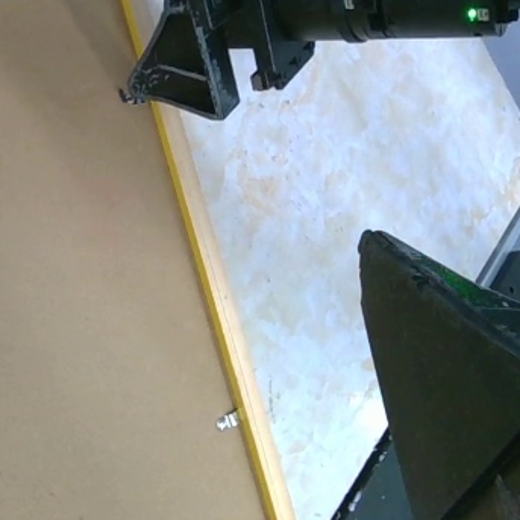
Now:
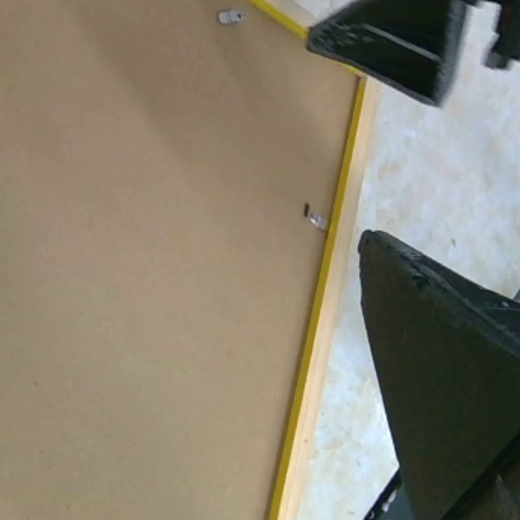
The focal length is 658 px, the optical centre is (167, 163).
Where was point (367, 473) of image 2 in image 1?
[331, 475]
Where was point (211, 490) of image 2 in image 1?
[175, 499]
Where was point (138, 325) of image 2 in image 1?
[94, 340]
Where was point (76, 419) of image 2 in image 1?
[37, 435]
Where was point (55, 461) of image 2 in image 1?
[17, 478]
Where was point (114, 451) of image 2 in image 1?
[76, 465]
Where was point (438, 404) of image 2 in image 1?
on the gripper
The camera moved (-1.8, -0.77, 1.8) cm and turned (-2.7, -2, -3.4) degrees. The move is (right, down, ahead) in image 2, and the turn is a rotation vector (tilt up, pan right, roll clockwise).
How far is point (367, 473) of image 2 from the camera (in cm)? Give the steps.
Same point in image 1: (331, 475)
Lens distortion: small
Corrected for the turn = (331, 475) rotated by (2.7, 2, 3.4) degrees = (334, 450)
Shift in x = 334 - 367 = -33 px
Pixels from centre = 334 - 167 = 167 px
Depth = (focal length * move right - pixels from centre * move ahead) / shift = (658 * (-1.8) - 167 * 1.8) / (-33) = (-1184.4 - 300.6) / (-33) = -1485 / (-33) = 45.0 cm
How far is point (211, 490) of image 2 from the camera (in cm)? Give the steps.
Same point in image 1: (175, 499)
Lens distortion: small
Corrected for the turn = (175, 499) rotated by (2.7, 2, 3.4) degrees = (179, 462)
Shift in x = 179 - 211 = -32 px
Pixels from centre = 179 - 167 = 12 px
Depth = (focal length * move right - pixels from centre * move ahead) / shift = (658 * (-1.8) - 12 * 1.8) / (-32) = (-1184.4 - 21.6) / (-32) = -1206 / (-32) = 37.7 cm
